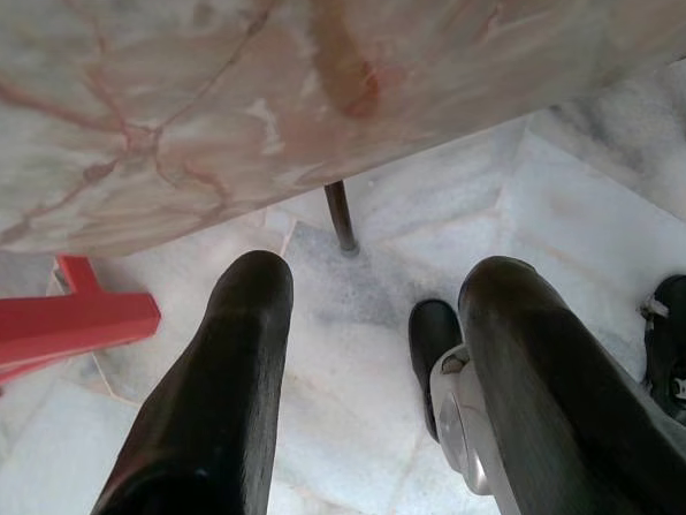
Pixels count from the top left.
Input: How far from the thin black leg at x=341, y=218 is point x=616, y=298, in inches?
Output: ~15.5in.
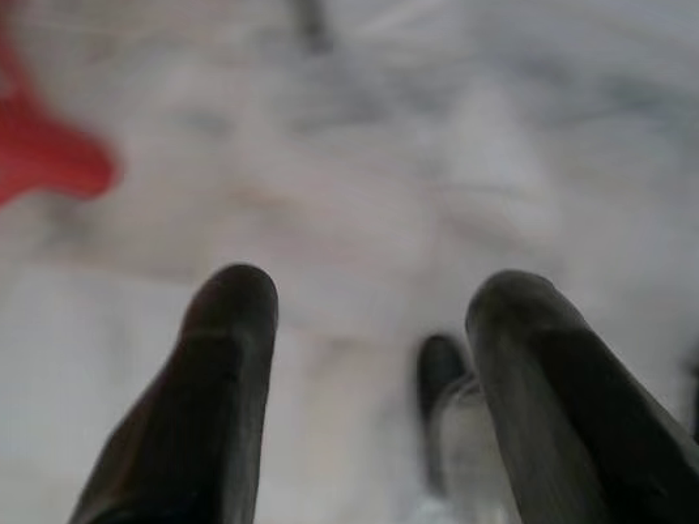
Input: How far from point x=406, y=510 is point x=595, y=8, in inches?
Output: ~26.1in.
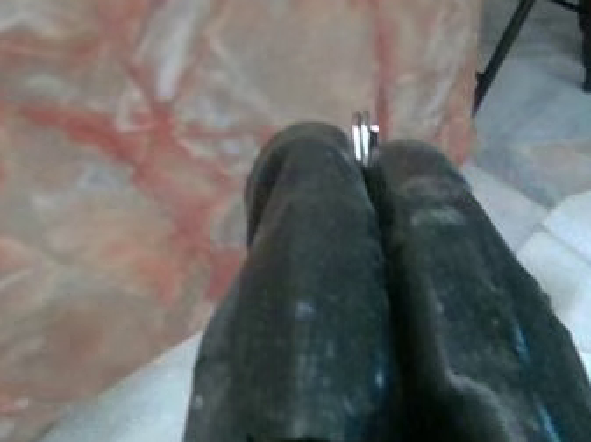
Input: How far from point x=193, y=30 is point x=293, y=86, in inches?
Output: ~4.9in.
